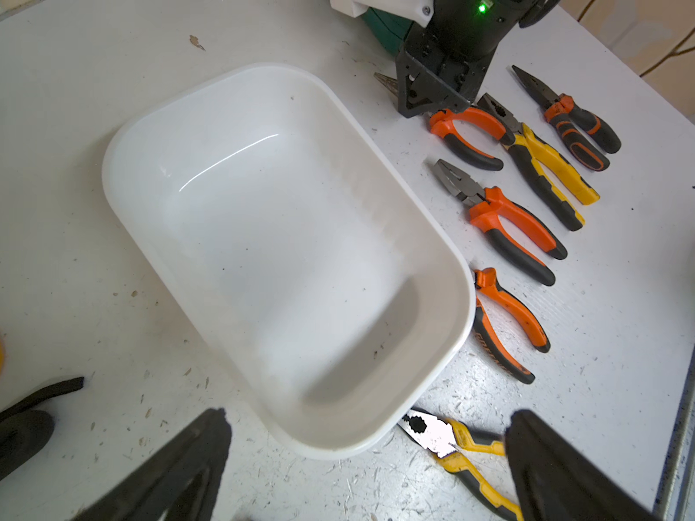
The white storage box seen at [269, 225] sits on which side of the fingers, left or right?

left

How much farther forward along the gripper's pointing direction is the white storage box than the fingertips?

17.4 cm

